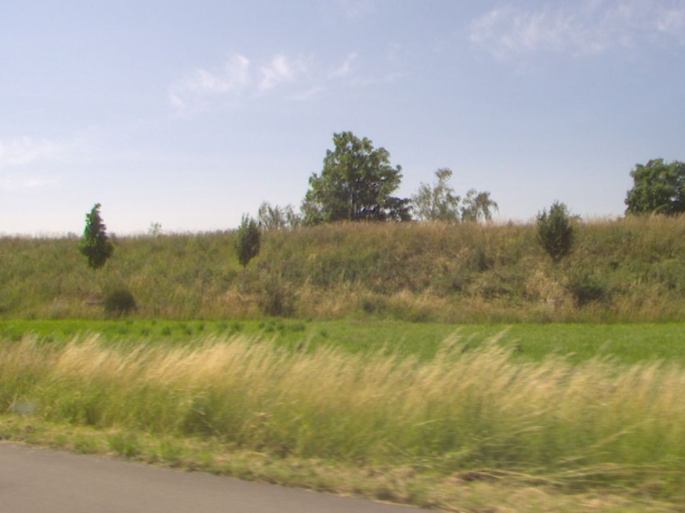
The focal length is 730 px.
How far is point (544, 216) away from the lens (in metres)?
40.2

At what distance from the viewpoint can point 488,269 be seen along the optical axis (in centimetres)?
4325

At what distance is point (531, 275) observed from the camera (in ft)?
137

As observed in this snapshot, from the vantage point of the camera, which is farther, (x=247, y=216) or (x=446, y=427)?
(x=247, y=216)

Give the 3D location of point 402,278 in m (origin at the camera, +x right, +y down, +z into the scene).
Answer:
(3.69, 1.31, 44.06)

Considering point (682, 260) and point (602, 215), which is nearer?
point (682, 260)

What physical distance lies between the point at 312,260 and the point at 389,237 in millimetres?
5391

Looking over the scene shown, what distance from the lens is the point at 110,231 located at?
54948 mm

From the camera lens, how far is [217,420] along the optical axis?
920cm

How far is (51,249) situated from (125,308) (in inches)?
449

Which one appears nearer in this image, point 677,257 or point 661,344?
point 661,344

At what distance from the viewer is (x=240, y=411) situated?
8.98m

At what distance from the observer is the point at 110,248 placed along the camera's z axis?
48198 millimetres

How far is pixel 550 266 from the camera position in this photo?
139 ft

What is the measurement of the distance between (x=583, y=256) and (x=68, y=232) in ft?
121

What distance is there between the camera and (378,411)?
826 cm

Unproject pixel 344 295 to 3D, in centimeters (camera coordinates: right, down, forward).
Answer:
(17, 218, 4285)

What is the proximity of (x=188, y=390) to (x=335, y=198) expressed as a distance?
5255 cm

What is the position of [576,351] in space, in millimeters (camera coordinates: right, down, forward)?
(7213, 2794, 21990)

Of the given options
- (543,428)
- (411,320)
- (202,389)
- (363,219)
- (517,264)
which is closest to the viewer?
(543,428)

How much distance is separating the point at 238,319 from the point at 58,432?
33.3 meters

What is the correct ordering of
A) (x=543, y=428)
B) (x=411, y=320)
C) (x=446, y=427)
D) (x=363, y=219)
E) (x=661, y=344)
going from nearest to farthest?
1. (x=543, y=428)
2. (x=446, y=427)
3. (x=661, y=344)
4. (x=411, y=320)
5. (x=363, y=219)

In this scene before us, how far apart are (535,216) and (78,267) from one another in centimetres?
3101
